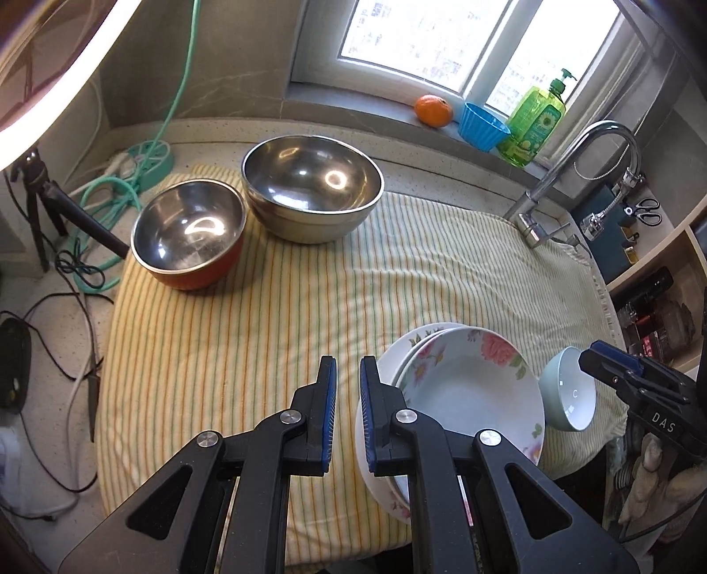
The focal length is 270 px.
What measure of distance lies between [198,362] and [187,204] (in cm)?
15.4

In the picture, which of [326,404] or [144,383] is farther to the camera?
[144,383]

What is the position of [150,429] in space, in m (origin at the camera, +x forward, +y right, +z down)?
(0.163, -0.168, 0.116)

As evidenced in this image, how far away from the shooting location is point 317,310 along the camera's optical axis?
255 mm

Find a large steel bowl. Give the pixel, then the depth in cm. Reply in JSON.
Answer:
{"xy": [309, 190], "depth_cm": 28.8}

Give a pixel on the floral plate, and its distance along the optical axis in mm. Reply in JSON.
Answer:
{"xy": [473, 389], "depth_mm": 232}

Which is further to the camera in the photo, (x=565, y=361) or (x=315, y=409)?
(x=565, y=361)

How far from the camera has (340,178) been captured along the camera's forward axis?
0.966ft

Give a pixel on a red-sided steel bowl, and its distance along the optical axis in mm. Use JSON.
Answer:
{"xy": [190, 230], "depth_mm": 235}

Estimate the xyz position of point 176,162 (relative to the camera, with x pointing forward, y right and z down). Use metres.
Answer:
(0.349, -0.287, -0.219)

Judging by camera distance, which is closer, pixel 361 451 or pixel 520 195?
pixel 361 451

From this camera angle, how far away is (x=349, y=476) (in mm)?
192

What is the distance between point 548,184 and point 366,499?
1.696 feet

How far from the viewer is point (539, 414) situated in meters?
0.21

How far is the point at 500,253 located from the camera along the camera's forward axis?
0.38 meters

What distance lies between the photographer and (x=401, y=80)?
0.42 metres

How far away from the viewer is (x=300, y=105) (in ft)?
1.22

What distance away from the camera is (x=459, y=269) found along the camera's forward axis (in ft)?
1.08

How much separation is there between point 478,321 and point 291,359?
0.718 feet

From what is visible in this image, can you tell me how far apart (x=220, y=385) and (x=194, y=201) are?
0.586 feet
